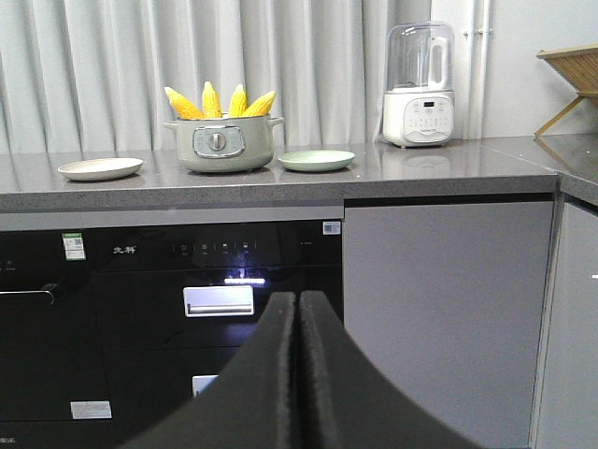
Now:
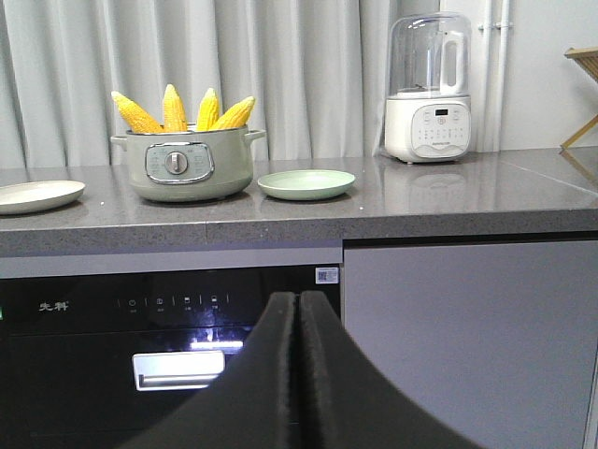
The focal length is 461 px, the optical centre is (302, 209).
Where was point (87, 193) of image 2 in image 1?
[144, 167]
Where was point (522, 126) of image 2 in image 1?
[502, 117]
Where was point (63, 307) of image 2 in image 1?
[131, 250]
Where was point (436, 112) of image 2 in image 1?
[425, 104]
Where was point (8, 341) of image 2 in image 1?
[89, 277]
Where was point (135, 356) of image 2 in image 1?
[185, 289]
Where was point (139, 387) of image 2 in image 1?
[187, 314]
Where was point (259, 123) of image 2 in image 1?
[278, 113]
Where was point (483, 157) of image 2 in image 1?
[467, 143]
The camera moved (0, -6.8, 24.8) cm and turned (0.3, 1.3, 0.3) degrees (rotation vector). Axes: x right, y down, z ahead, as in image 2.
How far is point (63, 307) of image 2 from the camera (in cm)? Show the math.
In image 1: (131, 250)
Lens distortion: small
Corrected for the turn = (131, 250) rotated by (-0.3, -1.3, -0.3) degrees = (119, 254)
Disparity in x = 119 − 63 = 56 px
Pixels from centre = 119 − 302 = -183 px
Depth = (focal length × move right − pixels from centre × move ahead) ÷ disparity = (461 × 0 − (-183) × 24.8) ÷ 56 = (0 − (-4538.4)) ÷ 56 = 4538.4 ÷ 56 = 81.0 cm
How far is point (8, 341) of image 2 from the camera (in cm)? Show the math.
In image 1: (89, 277)
Lens distortion: small
Corrected for the turn = (89, 277) rotated by (-0.3, -1.3, -0.3) degrees = (76, 281)
Disparity in x = 76 − 8 = 68 px
Pixels from centre = 76 − 302 = -226 px
Depth = (focal length × move right − pixels from centre × move ahead) ÷ disparity = (461 × 0 − (-226) × 24.8) ÷ 68 = (0 − (-5604.8)) ÷ 68 = 5604.8 ÷ 68 = 82.4 cm
